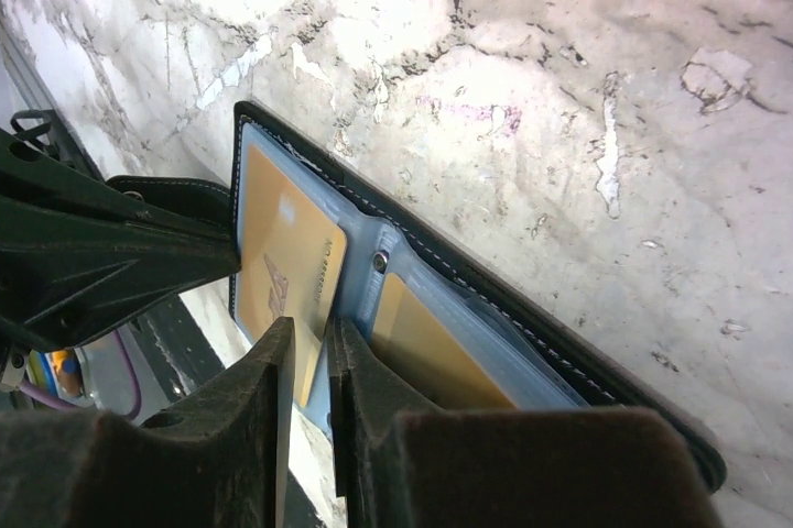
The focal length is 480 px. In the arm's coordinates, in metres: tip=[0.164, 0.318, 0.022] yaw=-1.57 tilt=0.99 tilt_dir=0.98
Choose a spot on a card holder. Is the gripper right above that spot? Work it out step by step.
Card holder: pixel (553, 373)
Going straight down, the gripper lands at: (319, 323)
Offset right in the picture ≈ 0.072 m
Offset up in the picture ≈ 0.019 m, after correcting for the viewing angle (in raw pixels, the point is below the landing spot)
Picture right, in the arm's axes = (cos(yaw), sin(yaw)) = (cos(-1.57), sin(-1.57)) = (0.001, -1.000)
Picture up, in the arm's axes = (-sin(yaw), cos(yaw)) = (1.000, 0.001)
Move = offset right * picture right + offset up * picture up = 0.072 * (0.001, -1.000) + 0.019 * (1.000, 0.001) = (0.019, -0.072) m
New position = tip + move = (0.164, 0.318) + (0.019, -0.072) = (0.183, 0.246) m
Distance to move = sqrt(0.019^2 + (-0.072)^2) = 0.074 m
Lined up (within 0.02 m)? 0.074 >= 0.02, so no
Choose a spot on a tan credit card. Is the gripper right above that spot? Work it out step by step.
Tan credit card: pixel (294, 244)
Going straight down, the gripper lands at: (319, 323)
Offset right in the picture ≈ -0.011 m
Offset up in the picture ≈ 0.023 m
Picture right, in the arm's axes = (cos(yaw), sin(yaw)) = (cos(-1.57), sin(-1.57)) = (0.001, -1.000)
Picture up, in the arm's axes = (-sin(yaw), cos(yaw)) = (1.000, 0.001)
Move = offset right * picture right + offset up * picture up = -0.011 * (0.001, -1.000) + 0.023 * (1.000, 0.001) = (0.023, 0.011) m
New position = tip + move = (0.164, 0.318) + (0.023, 0.011) = (0.187, 0.329) m
Distance to move = sqrt(0.023^2 + 0.011^2) = 0.025 m
Lined up (within 0.02 m)? 0.025 >= 0.02, so no
